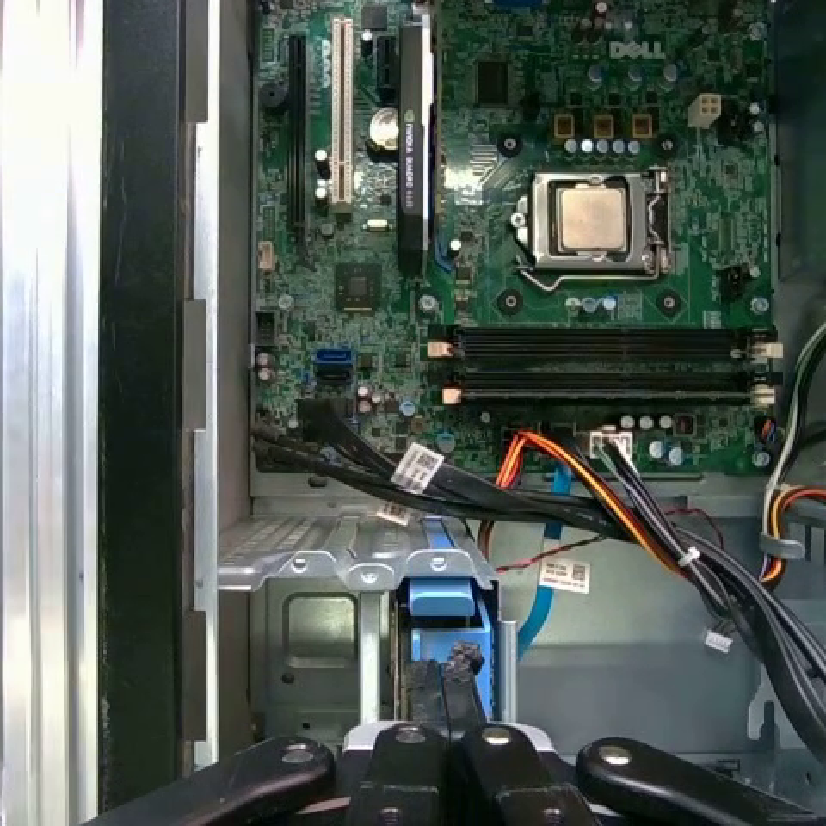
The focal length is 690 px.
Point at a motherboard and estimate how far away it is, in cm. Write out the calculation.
Pixel: (515, 193)
Edge pixels: (257, 236), (773, 236)
Size in the image = 773 - 257 = 516 px
Physical size: about 24.4 cm
Depth = focal length * physical size / size in the image = 690 * 24.4 / 516 = 32.6 cm
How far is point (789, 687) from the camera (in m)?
0.22
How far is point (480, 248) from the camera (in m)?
0.32
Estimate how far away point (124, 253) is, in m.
0.16
